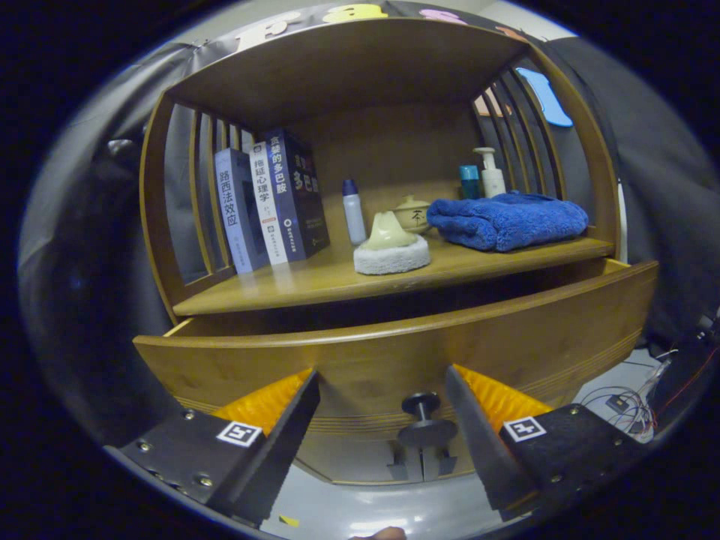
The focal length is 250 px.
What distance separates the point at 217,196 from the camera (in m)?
0.349

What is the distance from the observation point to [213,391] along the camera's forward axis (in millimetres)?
159

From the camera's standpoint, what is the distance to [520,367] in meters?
0.132

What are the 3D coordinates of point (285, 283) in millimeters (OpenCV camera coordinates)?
(-83, 16, 265)

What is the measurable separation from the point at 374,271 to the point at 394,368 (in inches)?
4.24

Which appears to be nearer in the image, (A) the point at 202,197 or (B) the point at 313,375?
(B) the point at 313,375

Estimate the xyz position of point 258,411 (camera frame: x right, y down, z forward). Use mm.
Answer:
(-49, 73, 88)

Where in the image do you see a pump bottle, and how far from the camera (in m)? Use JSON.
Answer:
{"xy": [491, 172], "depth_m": 0.396}

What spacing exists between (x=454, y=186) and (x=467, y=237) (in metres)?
0.306

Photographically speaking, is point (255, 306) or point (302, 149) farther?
point (302, 149)

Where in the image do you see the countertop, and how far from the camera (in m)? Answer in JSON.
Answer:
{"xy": [318, 281], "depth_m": 0.246}

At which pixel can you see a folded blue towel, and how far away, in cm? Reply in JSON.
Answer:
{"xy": [507, 219], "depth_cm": 20.0}

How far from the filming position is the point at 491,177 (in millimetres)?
399

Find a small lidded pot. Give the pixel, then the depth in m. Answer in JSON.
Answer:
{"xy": [412, 212], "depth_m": 0.404}

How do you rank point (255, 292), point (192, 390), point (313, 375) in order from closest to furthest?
point (313, 375) → point (192, 390) → point (255, 292)

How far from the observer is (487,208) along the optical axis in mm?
221

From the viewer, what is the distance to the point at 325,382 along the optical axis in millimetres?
142

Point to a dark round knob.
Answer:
(423, 416)

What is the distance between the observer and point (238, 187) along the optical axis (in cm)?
35.9

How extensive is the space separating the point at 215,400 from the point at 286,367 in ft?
0.348

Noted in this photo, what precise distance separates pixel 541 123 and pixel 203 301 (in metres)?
0.543

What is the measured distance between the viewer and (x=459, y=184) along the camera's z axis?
0.492m

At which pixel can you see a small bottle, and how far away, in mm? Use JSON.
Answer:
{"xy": [353, 211], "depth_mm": 430}
